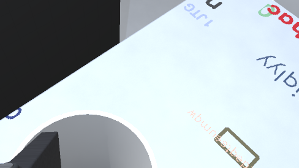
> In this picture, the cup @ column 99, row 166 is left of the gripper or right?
left
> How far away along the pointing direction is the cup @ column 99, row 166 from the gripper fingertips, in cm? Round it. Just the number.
12
